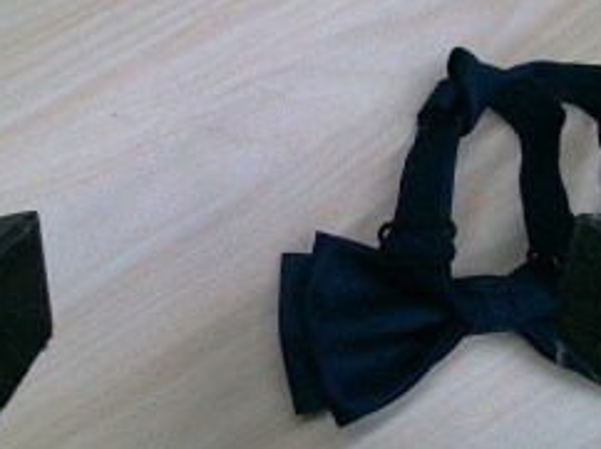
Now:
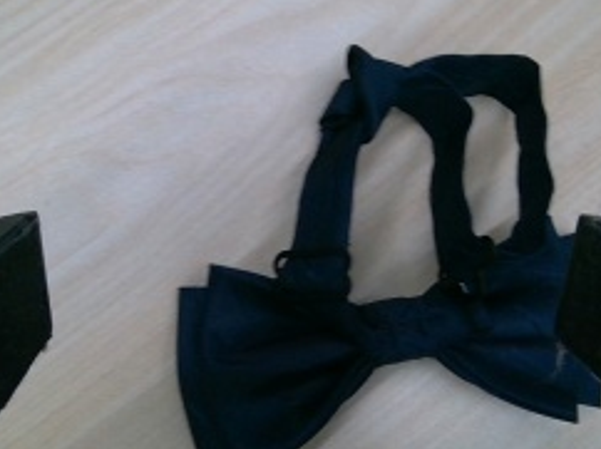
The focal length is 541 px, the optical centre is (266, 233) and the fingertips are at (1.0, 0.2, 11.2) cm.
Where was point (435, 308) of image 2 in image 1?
[523, 285]
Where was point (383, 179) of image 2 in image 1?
[476, 170]
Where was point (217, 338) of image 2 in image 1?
[319, 298]
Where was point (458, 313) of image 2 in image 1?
[545, 290]
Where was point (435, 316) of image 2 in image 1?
[524, 291]
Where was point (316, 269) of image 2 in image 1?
[422, 237]
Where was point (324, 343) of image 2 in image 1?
[420, 309]
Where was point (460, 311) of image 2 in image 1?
[548, 288]
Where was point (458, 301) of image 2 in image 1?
[546, 279]
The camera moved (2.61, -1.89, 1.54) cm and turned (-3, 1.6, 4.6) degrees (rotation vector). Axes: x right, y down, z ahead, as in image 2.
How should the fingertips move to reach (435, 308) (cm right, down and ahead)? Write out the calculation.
Match in image 1: (523, 285)
Lens distortion: small
Corrected for the turn = (523, 285) rotated by (3, -1.6, -4.6) degrees = (506, 236)
Shift in y = 236 - 308 = -72 px
Pixels from centre = 236 - 233 = 3 px
Depth = (focal length · move down - pixels from centre · move ahead) / shift = (541 · (-1.89) - 3 · 1.54) / (-72) = (-1022.49 - 4.62) / (-72) = -1027.11 / (-72) = 14.3 cm
Right of the camera = (x - centre x) · depth / focal length = (435 - 266) · 14.3 / 541 = 4.5 cm
Down from the camera = (y - centre y) · depth / focal length = (308 - 233) · 14.3 / 541 = 2.0 cm
From the fingertips = (right, down, depth) - fingertips = (4.5, 2.0, 14.3) - (1.0, 0.2, 11.2) = (3.5, 1.8, 3.1) cm
Between the fingers? no
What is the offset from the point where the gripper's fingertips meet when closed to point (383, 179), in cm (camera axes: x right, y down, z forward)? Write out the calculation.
Match in image 1: (476, 170)
Lens distortion: small
Corrected for the turn = (476, 170) rotated by (3, -1.6, -4.6) degrees = (454, 126)
Shift in x = 454 - 383 = 71 px
Pixels from centre = 454 - 266 = 188 px
Depth = (focal length · move right - pixels from centre · move ahead) / shift = (541 · 2.61 - 188 · 1.54) / 71 = (1412.01 - 289.52) / 71 = 1122.49 / 71 = 15.8 cm
Right of the camera = (x - centre x) · depth / focal length = (383 - 266) · 15.8 / 541 = 3.4 cm
Down from the camera = (y - centre y) · depth / focal length = (179 - 233) · 15.8 / 541 = -1.6 cm
From the fingertips = (right, down, depth) - fingertips = (3.4, -1.6, 15.8) - (1.0, 0.2, 11.2) = (2.4, -1.8, 4.6) cm
Between the fingers? no
